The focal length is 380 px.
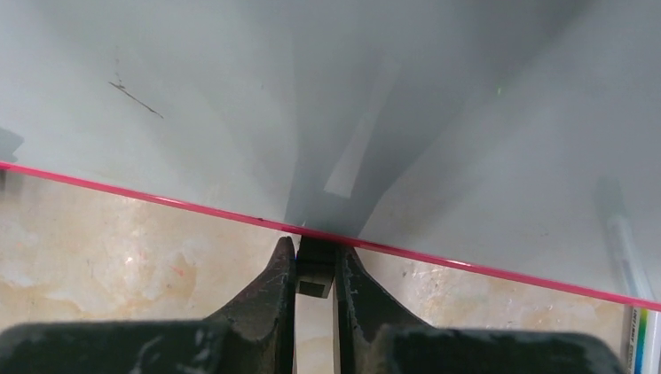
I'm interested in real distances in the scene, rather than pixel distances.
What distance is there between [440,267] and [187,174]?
10.7 centimetres

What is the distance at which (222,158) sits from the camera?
125 millimetres

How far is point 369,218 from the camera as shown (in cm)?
13.3

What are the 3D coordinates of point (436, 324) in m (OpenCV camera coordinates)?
(0.046, 0.060, 0.164)

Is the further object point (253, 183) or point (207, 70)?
point (253, 183)

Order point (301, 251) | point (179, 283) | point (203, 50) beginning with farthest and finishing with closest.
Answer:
point (179, 283) → point (301, 251) → point (203, 50)

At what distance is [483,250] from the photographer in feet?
0.442

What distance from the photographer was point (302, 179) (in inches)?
4.96

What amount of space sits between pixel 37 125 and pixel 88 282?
8.0cm

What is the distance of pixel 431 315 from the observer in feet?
0.537

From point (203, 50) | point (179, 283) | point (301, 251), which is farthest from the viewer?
point (179, 283)

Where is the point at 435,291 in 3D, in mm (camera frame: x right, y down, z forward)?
(45, 44, 162)

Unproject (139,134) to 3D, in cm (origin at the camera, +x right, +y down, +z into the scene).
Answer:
(-6.2, -1.7, 12.3)

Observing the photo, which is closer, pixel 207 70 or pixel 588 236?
pixel 207 70

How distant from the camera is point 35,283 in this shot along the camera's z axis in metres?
0.176

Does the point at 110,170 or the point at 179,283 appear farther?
the point at 179,283

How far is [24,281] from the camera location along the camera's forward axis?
0.176 m

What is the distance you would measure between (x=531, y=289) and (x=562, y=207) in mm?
53

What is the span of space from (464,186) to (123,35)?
107mm

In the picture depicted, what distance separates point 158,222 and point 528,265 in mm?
150

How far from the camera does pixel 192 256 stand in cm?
16.8

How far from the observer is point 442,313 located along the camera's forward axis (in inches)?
6.42

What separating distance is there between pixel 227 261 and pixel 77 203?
72 mm
